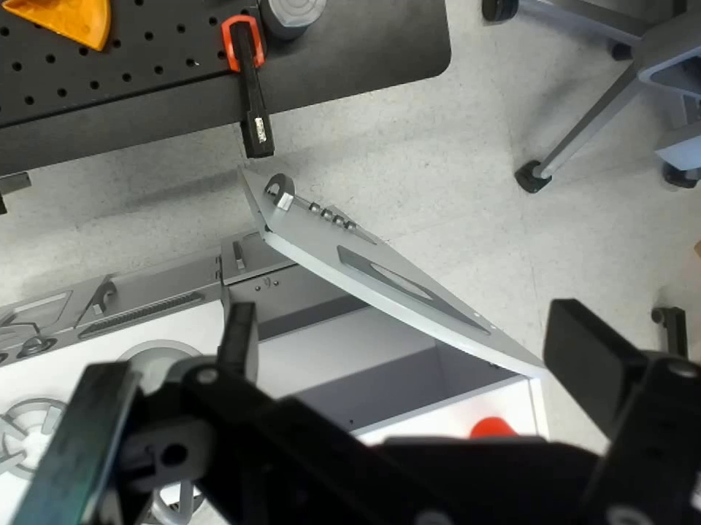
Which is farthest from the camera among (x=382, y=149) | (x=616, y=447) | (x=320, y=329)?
(x=382, y=149)

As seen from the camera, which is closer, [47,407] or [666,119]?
[47,407]

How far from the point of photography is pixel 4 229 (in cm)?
105.1

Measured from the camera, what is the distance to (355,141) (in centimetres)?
119.0

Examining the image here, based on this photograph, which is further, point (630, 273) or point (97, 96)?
point (630, 273)

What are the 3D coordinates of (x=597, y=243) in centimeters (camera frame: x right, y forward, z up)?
(61.4, 139.3, 4.8)

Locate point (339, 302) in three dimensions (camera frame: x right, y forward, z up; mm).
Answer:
(-16, 735, -55)

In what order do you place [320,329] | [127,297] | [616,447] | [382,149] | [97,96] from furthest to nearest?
[382,149]
[127,297]
[320,329]
[97,96]
[616,447]

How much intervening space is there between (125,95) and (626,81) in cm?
90.4

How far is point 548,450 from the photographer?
0.322 ft

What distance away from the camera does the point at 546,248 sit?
1366 mm

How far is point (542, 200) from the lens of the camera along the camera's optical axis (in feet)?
4.359

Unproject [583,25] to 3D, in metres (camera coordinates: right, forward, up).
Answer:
(0.467, 1.123, 0.478)

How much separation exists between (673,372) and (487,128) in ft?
3.934

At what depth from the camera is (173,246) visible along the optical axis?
3.755 ft

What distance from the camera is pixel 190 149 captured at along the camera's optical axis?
1.102 m

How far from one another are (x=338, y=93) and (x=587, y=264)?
44.49 inches

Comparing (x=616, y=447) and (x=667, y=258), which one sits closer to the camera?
(x=616, y=447)

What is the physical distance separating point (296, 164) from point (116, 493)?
111.8 centimetres

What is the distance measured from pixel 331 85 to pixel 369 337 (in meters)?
0.347

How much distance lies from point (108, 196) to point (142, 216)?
80 millimetres

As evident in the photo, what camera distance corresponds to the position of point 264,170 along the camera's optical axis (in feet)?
3.804

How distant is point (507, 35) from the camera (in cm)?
120.2
